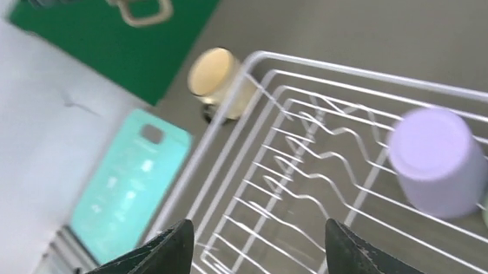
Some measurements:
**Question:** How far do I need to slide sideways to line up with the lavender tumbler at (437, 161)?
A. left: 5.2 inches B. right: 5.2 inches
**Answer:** B.

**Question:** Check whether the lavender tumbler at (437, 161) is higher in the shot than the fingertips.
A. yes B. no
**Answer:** A.

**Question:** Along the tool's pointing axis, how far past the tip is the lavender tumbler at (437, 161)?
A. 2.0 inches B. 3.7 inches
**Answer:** B.

